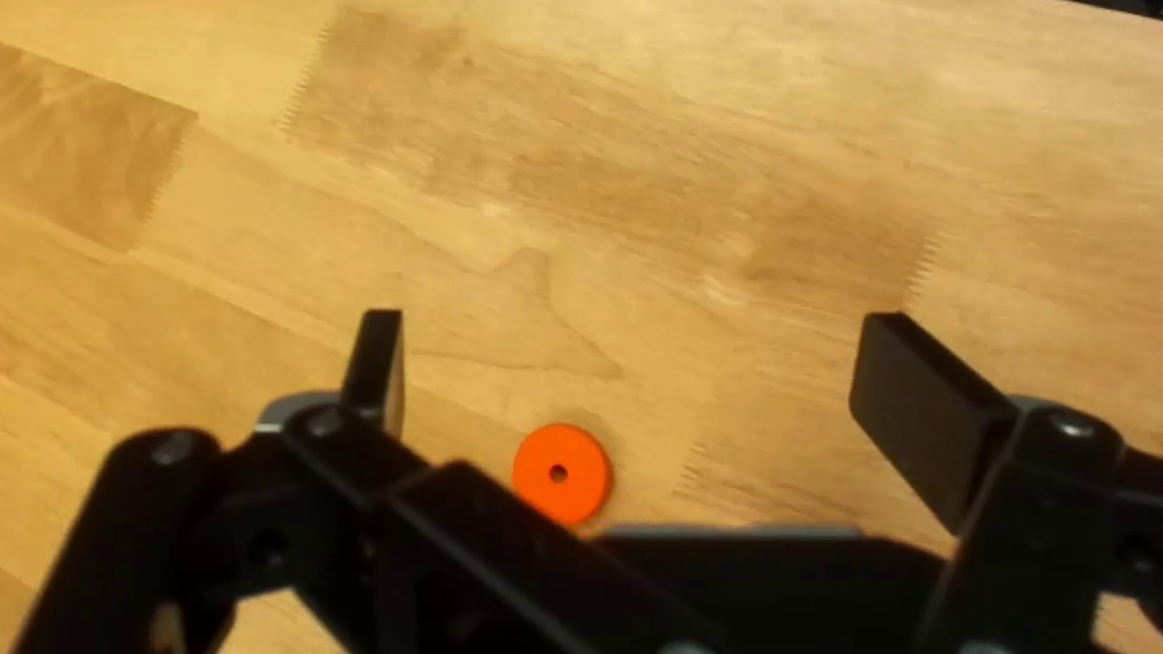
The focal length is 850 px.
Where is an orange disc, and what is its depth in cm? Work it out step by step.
Location: (561, 465)
Edge pixels: (521, 443), (604, 499)
Apparent size = √((604 − 521)² + (499 − 443)²) = 100 px
Physical size ≈ 3.7 cm
Distance = focal length × physical size / apparent size = 850 × 3.7 / 100 = 31.4 cm
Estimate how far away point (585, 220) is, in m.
0.345
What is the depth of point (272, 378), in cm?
37.1
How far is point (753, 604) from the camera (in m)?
0.085
